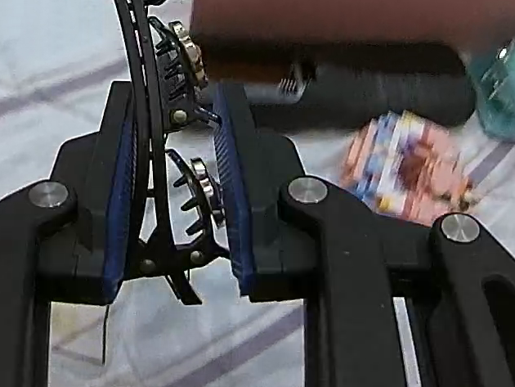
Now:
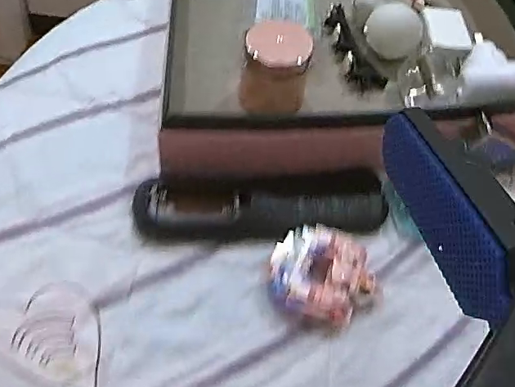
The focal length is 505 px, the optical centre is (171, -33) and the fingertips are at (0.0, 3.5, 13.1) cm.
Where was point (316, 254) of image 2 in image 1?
[406, 151]
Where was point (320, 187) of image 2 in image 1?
[395, 63]
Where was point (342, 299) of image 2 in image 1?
[442, 213]
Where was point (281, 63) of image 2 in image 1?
out of view
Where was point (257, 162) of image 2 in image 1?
[322, 19]
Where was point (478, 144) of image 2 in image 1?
out of view
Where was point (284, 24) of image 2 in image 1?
out of view
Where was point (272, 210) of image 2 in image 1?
[344, 87]
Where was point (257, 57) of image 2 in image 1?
out of view
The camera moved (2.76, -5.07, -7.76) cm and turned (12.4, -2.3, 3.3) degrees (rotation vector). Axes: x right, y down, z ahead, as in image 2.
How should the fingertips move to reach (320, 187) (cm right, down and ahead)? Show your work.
Same point in image 1: (395, 63)
Lens distortion: noticeable, but triangulation still works here
Without the rotation = (395, 63) rotated by (-12.4, 2.3, -3.3) degrees = (445, 171)
Parallax in x = 445 - 320 = 125 px
Pixels from centre = 445 - 171 = 274 px
Depth = (focal length * move right - pixels from centre * move ahead) / parallax = (505 * 2.76 - 274 * (-7.76)) / 125 = (1393.8 - (-2126.24)) / 125 = 3520.04 / 125 = 28.2 cm
Right of the camera: about 9.2 cm
Down from the camera: about 13.7 cm
From the fingertips = (right, down, depth) - fingertips = (9.2, 13.7, 28.2) - (0.0, 3.5, 13.1) = (9.2, 10.2, 15.1) cm
Between the fingers? no
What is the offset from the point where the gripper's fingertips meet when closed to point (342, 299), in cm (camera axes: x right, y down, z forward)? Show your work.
Same point in image 1: (442, 213)
Lens distortion: too large to triangulate
Depth by eye: about 20.4 cm
Right of the camera: about 8.6 cm
Down from the camera: about 16.8 cm
From the fingertips = (right, down, depth) - fingertips = (8.6, 16.8, 20.4) - (0.0, 3.5, 13.1) = (8.6, 13.3, 7.3) cm
Between the fingers? no
